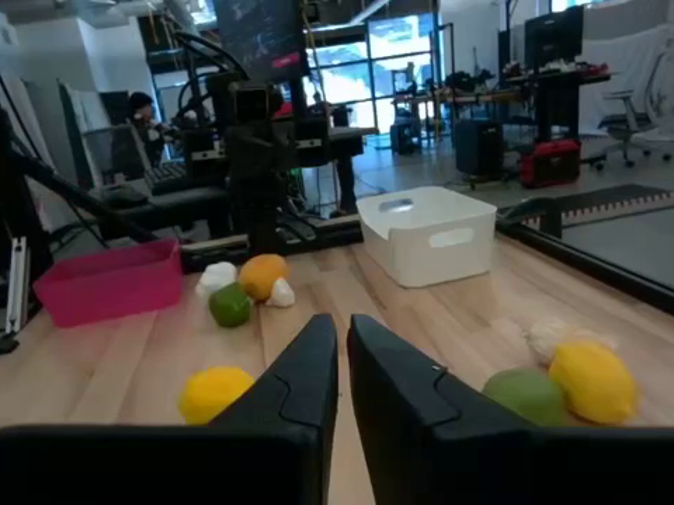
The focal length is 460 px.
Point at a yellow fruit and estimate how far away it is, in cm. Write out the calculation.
Location: (218, 385)
Edges: (182, 414), (238, 368)
Span in the image = √((238 - 182)² + (414 - 368)²) = 72 px
Real span ≈ 5.6 cm
Distance from the camera = focal length · real span / span in the image = 460 · 5.6 / 72 = 35.8 cm
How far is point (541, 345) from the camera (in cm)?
37.6
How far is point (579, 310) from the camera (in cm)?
46.1
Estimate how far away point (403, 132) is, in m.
5.12
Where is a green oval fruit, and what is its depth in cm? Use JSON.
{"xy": [520, 387], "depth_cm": 31.1}
